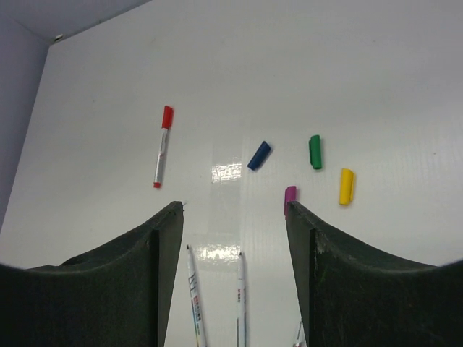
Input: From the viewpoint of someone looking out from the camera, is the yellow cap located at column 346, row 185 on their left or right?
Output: right
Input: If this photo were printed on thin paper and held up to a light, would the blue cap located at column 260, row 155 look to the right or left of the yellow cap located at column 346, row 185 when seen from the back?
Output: right
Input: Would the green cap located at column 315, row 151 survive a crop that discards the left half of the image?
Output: yes
